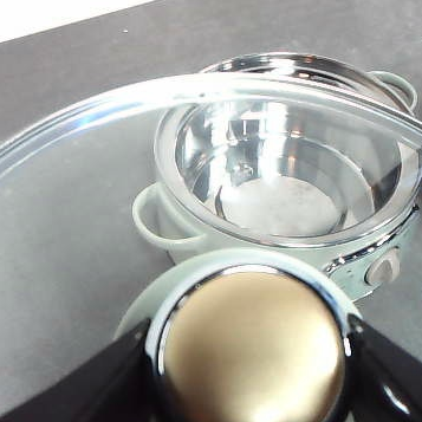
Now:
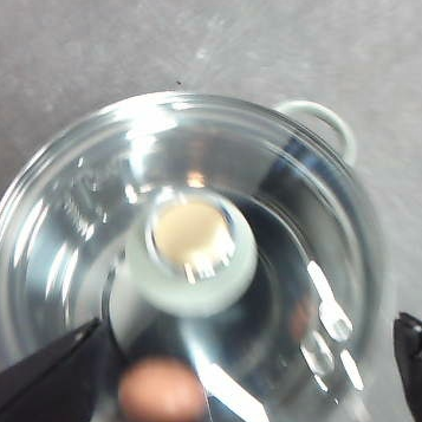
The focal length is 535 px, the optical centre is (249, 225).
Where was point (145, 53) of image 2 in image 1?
hidden
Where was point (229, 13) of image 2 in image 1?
[348, 60]
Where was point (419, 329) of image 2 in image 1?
on the gripper
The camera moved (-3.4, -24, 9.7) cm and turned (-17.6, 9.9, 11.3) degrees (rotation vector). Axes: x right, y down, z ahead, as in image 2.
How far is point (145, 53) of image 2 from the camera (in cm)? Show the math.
Match in image 1: hidden, so can't triangulate
Depth ≈ 53.0 cm
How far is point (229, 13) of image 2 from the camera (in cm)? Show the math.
Match in image 1: (348, 60)
Lens distortion: small
Corrected for the turn = (348, 60) rotated by (17.6, -9.9, -11.3) degrees = (206, -152)
Parallax in y = -152 - 13 = -165 px
Pixels from centre = -152 - 225 = -377 px
Depth = (focal length * move down - pixels from centre * move ahead) / parallax = (535 * (-24) - (-377) * 9.7) / (-165) = (-12840 - (-3656.9)) / (-165) = -9183.1 / (-165) = 55.7 cm
